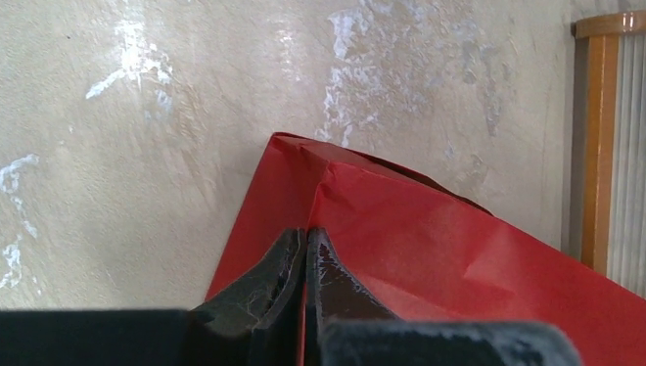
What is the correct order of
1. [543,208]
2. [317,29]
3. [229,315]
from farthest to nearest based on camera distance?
[543,208] > [317,29] > [229,315]

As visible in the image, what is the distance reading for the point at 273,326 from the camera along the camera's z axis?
66 mm

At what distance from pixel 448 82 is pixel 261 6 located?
113mm

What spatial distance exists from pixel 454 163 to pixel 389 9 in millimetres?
97

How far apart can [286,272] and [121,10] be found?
0.141 metres

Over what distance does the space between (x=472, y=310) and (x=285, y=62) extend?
0.151 m

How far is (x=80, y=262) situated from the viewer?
186mm

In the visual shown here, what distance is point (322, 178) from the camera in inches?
6.81

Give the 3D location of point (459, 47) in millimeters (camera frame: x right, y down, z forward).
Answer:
(78, -78, 237)

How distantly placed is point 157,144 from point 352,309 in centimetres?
14.2

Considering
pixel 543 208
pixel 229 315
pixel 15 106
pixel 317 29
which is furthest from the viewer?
pixel 543 208

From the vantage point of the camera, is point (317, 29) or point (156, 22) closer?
point (156, 22)

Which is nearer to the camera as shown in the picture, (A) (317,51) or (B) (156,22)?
(B) (156,22)

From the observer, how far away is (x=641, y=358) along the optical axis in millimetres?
224

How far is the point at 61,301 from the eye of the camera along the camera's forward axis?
0.611ft

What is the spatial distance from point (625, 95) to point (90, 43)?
31.7cm

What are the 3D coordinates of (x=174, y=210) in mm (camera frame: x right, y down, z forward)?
(-69, 13, 197)

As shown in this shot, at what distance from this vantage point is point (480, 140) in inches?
10.01

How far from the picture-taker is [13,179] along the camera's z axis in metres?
0.171

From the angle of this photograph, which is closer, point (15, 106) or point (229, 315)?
point (229, 315)

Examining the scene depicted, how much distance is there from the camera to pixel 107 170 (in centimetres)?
18.3

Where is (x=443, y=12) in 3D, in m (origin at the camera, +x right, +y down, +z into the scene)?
(0.067, -0.095, 0.229)

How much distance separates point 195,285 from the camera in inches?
8.13
